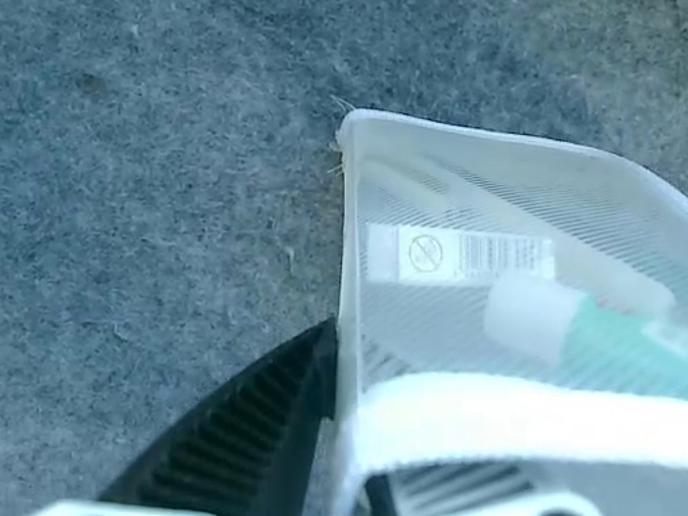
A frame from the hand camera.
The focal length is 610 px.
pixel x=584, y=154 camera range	25.5 centimeters
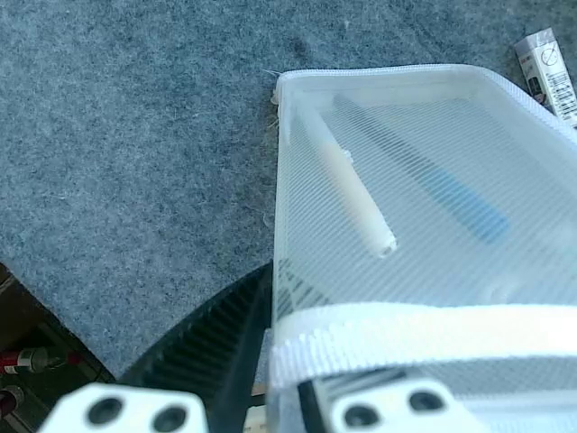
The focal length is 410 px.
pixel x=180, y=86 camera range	25.1 centimeters
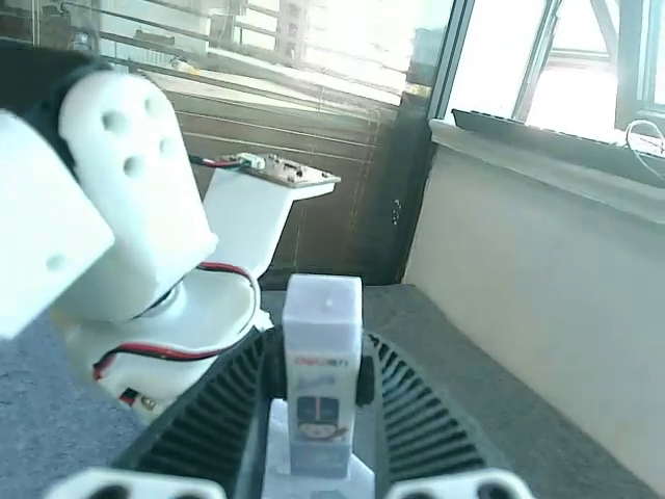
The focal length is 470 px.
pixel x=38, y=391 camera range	41.2 centimeters
